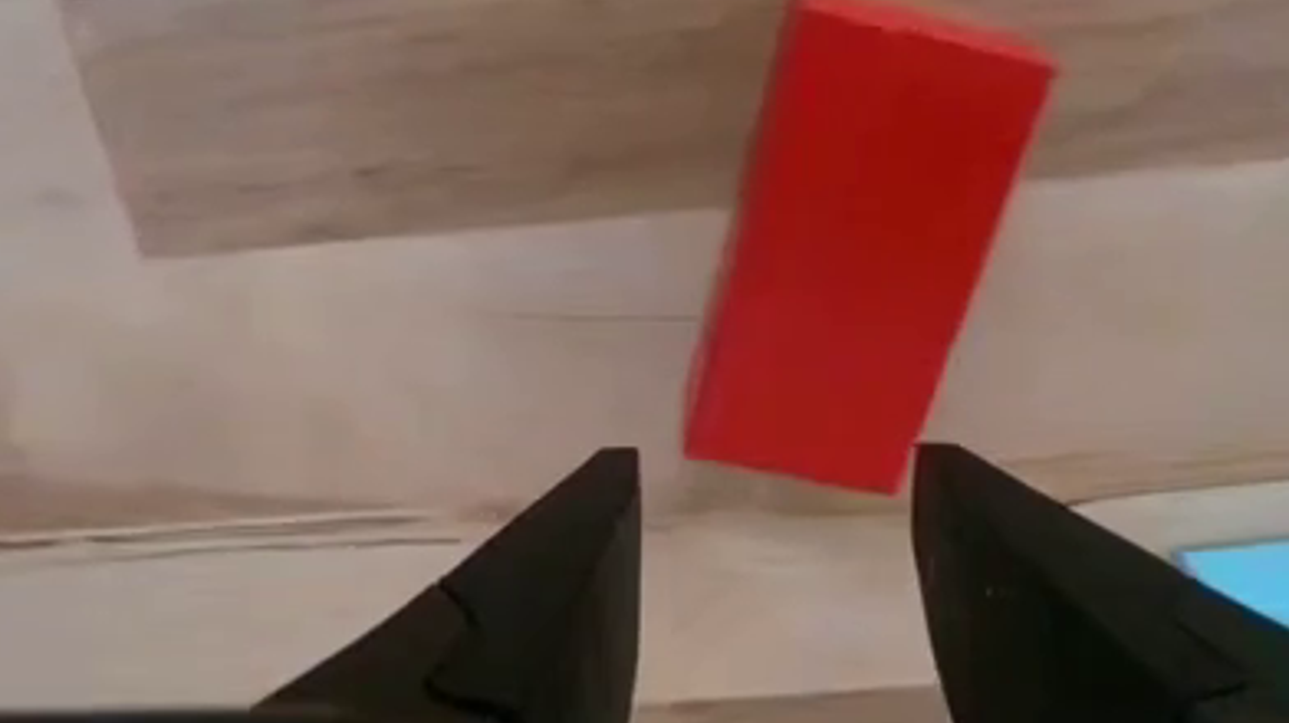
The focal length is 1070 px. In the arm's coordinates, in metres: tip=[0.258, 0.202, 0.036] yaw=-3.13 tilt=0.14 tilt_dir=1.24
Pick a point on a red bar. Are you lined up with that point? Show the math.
Red bar: pixel (866, 234)
Going straight down, the gripper lands at: (784, 329)
Gap right in the picture ≈ 0.009 m
Gap up in the picture ≈ 0.013 m
Picture right, in the arm's axes = (cos(yaw), sin(yaw)) = (cos(-3.13), sin(-3.13)) = (-1.000, -0.012)
Picture up, in the arm's axes = (-sin(yaw), cos(yaw)) = (0.012, -1.000)
Move = gap right * picture right + gap up * picture up = 0.009 * (-1.000, -0.012) + 0.013 * (0.012, -1.000) = (-0.009, -0.013) m
New position = tip + move = (0.258, 0.202) + (-0.009, -0.013) = (0.249, 0.189) m
Distance to move = sqrt((-0.009)^2 + (-0.013)^2) = 0.016 m
Lined up (within 0.02 m)? 0.016 < 0.02, so yes
